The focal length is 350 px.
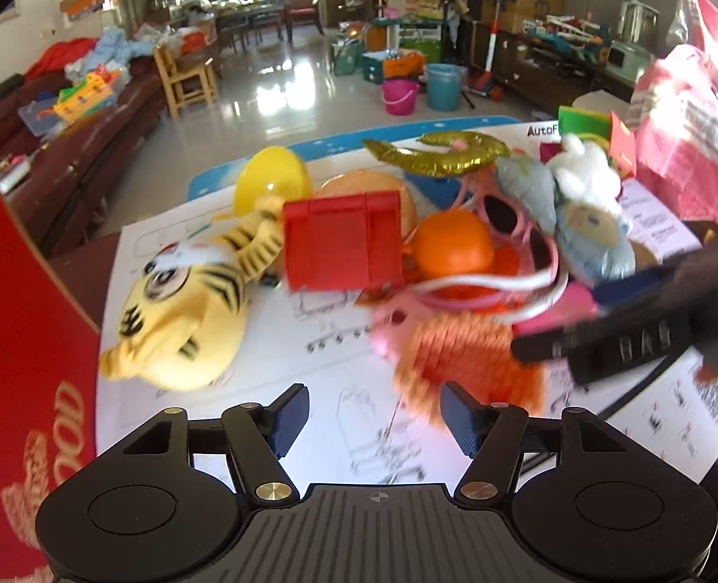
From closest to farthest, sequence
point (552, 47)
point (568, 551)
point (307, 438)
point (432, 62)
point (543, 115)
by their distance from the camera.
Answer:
point (568, 551)
point (307, 438)
point (552, 47)
point (543, 115)
point (432, 62)

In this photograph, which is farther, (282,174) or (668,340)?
(282,174)

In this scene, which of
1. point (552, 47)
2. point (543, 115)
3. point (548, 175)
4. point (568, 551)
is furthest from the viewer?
point (543, 115)

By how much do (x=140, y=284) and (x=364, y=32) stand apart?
283.0cm

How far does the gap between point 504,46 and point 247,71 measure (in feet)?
7.562

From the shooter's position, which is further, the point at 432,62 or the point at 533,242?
the point at 432,62

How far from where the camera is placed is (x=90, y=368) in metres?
0.255

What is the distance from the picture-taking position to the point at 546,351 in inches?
6.16

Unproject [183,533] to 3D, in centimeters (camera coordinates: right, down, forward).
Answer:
(-3.1, 4.1, 4.4)

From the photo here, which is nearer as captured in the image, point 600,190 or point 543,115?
point 600,190

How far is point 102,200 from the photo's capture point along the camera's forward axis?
49.15 inches

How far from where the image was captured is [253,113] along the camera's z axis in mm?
1911

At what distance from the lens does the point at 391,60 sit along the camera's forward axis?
6.239 ft

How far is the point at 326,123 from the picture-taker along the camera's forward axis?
1.702m

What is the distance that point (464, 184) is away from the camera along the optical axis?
0.338 metres

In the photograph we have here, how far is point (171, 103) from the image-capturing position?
198.2 cm

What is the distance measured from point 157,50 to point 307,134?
57.92 inches

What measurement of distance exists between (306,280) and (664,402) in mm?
344

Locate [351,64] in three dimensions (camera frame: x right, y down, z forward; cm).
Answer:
(-7.5, -170.6, 222.8)

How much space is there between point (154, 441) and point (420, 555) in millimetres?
74

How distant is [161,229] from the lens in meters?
0.389

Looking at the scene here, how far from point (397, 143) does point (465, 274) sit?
0.916 ft

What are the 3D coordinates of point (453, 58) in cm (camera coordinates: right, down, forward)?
(68.8, -178.6, 216.9)
